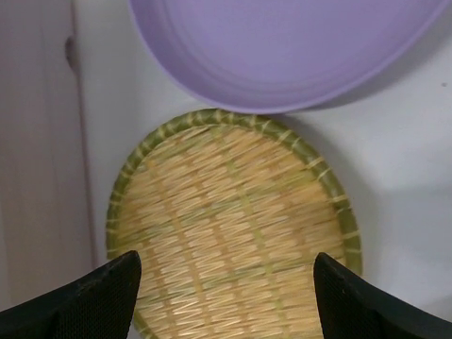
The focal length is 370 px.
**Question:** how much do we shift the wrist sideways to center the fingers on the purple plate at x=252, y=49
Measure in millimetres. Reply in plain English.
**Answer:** The lateral shift required before the jaws line up with the purple plate at x=252, y=49 is 12 millimetres right.

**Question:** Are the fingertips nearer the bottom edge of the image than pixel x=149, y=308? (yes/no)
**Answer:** No.

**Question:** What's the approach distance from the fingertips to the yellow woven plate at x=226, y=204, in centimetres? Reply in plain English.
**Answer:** In the gripper's forward direction, the gap from the tips to the yellow woven plate at x=226, y=204 measures 7 centimetres.

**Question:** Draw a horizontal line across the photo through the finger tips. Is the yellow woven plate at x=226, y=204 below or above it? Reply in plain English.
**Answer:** In the photo, the yellow woven plate at x=226, y=204 is above the finger tips.

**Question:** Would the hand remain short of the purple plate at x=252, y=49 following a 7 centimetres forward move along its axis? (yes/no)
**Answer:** yes

